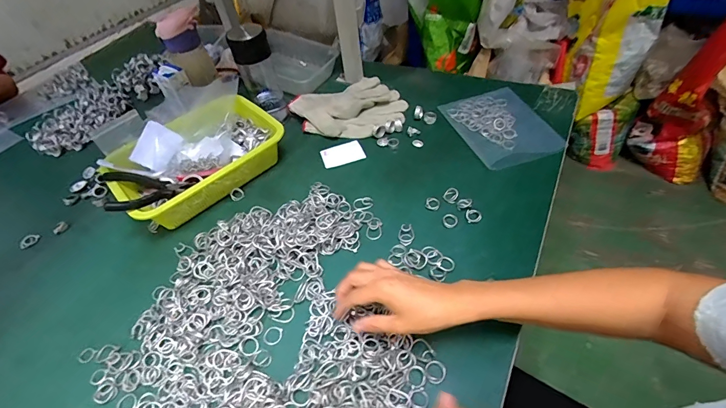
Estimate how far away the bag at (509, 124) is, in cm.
65.3
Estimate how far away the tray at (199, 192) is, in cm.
63.7
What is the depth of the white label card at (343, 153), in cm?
67.6
